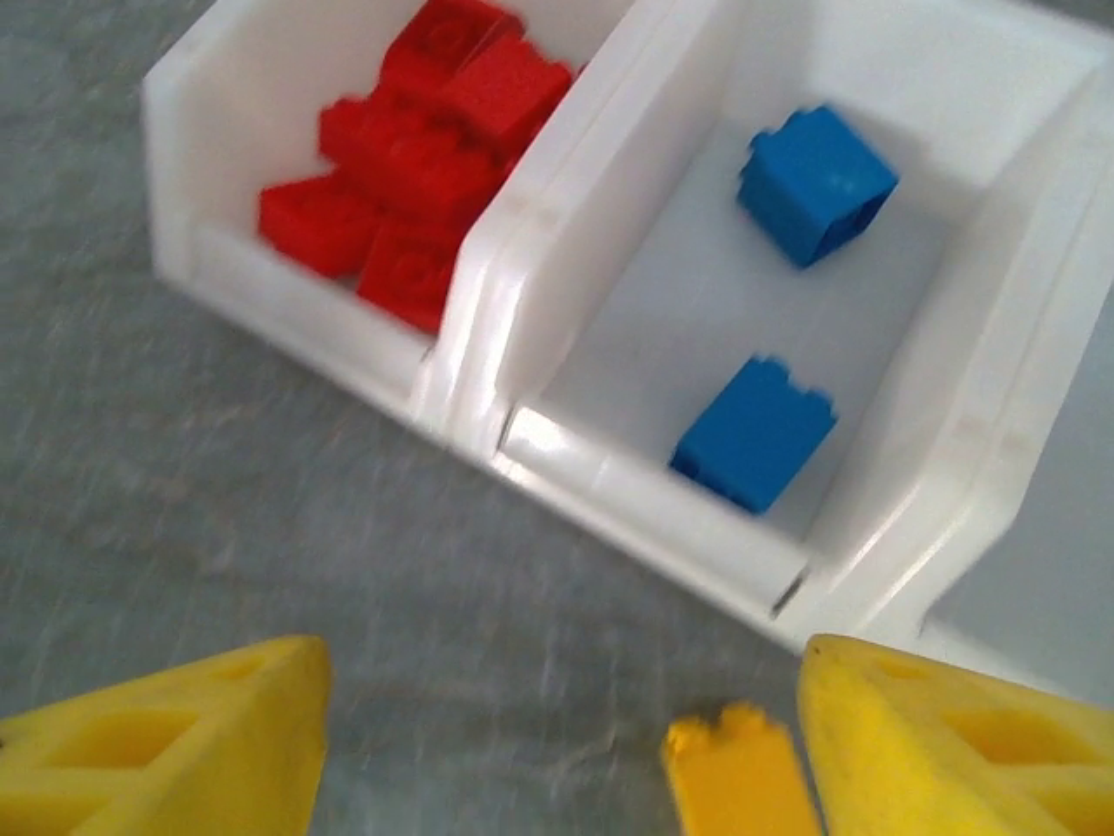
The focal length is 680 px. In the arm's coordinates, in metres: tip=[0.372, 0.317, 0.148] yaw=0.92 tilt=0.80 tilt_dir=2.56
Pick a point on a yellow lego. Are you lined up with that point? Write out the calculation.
Yellow lego: pixel (737, 779)
Spot straight below the gripper: (591, 659)
Gap right in the image ≈ 0.038 m
Gap up in the image ≈ -0.029 m
Image right, in the arm's axes = (cos(yaw), sin(yaw)) = (cos(0.92), sin(0.92)) = (0.606, 0.796)
Image up, in the arm's axes = (-sin(yaw), cos(yaw)) = (-0.796, 0.606)
Move = gap right × image right + gap up × image up = 0.038 × (0.606, 0.796) + (-0.029) × (-0.796, 0.606) = (0.046, 0.013) m
Goal = tip + move = (0.372, 0.317) + (0.046, 0.013) = (0.418, 0.330) m
Length of the move = √(0.046² + 0.013²) = 0.048 m
Lined up (within 0.02 m)? 0.048 ≥ 0.02, so no
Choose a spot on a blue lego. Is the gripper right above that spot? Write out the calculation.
Blue lego: pixel (813, 190)
Spot straight below the gripper: (591, 659)
Gap right in the image ≈ 0.075 m
Gap up in the image ≈ 0.145 m
Image right, in the arm's axes = (cos(yaw), sin(yaw)) = (cos(0.92), sin(0.92)) = (0.606, 0.796)
Image up, in the arm's axes = (-sin(yaw), cos(yaw)) = (-0.796, 0.606)
Move = gap right × image right + gap up × image up = 0.075 × (0.606, 0.796) + 0.145 × (-0.796, 0.606) = (-0.070, 0.148) m
Goal = tip + move = (0.372, 0.317) + (-0.070, 0.148) = (0.302, 0.465) m
Length of the move = √((-0.070)² + 0.148²) = 0.164 m
Lined up (within 0.02 m)? 0.164 ≥ 0.02, so no
